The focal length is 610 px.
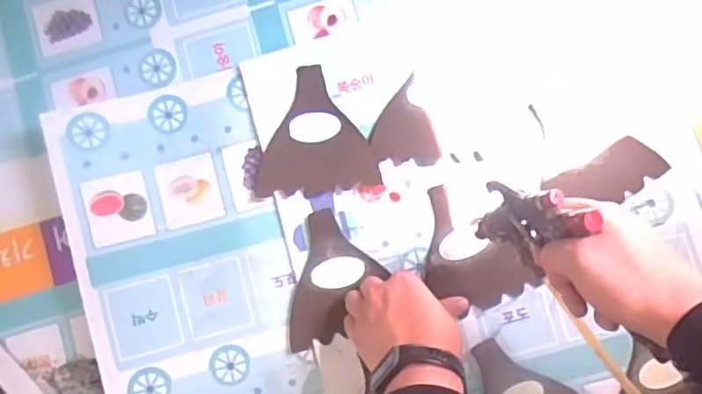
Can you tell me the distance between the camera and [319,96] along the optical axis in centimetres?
59.8

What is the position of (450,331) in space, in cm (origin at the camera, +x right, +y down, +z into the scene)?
(8.0, 10.8, 49.1)

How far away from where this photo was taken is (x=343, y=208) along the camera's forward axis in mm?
597

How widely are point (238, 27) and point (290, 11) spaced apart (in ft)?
0.181

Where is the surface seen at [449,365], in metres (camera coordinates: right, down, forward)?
(0.074, 0.127, 0.463)

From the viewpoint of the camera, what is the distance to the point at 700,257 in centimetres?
56.8

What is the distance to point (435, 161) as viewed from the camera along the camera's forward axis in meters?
0.584

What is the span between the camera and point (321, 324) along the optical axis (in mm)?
593

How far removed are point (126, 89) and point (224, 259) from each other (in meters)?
0.204

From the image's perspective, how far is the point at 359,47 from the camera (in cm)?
60.2

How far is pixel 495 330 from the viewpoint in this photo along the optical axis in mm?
582

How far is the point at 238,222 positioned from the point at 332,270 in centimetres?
10.6

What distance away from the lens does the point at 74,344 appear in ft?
2.070

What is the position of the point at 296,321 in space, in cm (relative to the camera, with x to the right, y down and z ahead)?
(-5.3, 12.2, 60.2)

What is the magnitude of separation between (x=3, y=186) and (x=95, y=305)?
17.3 cm

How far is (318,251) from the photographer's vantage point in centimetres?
60.0

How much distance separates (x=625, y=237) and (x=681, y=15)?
1.014ft

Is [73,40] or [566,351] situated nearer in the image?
[566,351]

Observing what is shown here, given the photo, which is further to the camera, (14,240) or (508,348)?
(14,240)

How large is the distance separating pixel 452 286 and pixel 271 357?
0.627 ft
